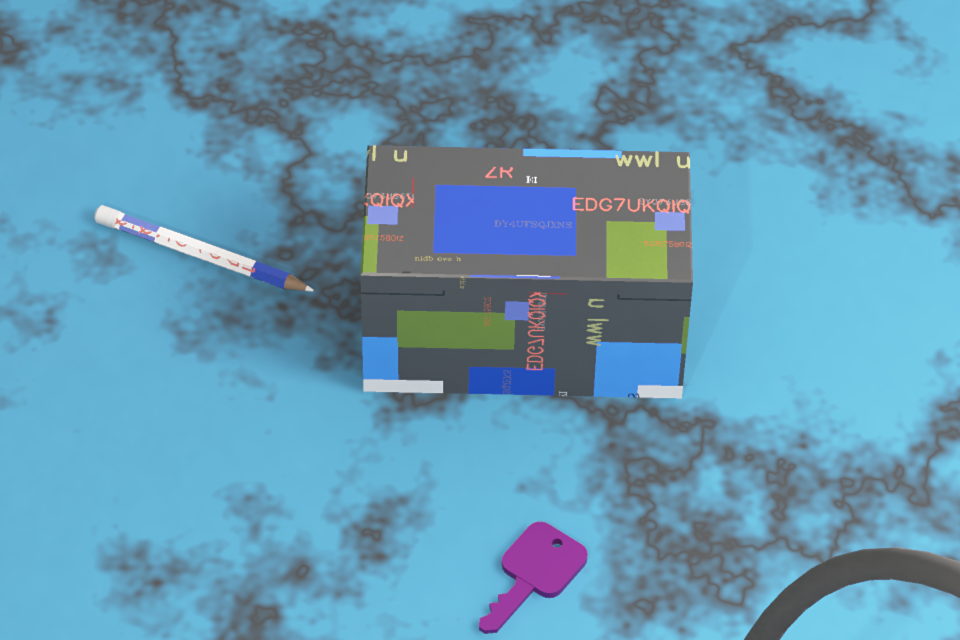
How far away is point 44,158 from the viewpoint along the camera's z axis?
1.327 m

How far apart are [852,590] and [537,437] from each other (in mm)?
131

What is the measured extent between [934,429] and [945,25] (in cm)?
20.7

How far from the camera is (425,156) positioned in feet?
4.054

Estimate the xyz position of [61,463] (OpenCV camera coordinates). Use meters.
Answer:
(-0.154, 0.053, 1.236)

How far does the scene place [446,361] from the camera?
1241mm

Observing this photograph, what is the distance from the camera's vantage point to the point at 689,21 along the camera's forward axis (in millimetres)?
1376

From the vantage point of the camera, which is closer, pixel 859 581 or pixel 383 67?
pixel 859 581

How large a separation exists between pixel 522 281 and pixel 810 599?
1.005ft

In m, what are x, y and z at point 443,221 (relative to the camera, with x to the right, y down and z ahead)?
(-0.013, -0.036, 1.217)

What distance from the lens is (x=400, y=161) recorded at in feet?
4.049

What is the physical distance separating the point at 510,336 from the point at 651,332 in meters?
0.052

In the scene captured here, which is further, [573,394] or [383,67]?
[383,67]

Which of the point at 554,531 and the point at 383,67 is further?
the point at 383,67

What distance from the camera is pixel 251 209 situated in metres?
1.312

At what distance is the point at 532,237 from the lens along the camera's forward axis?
1.212m

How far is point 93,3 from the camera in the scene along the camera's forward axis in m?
1.379
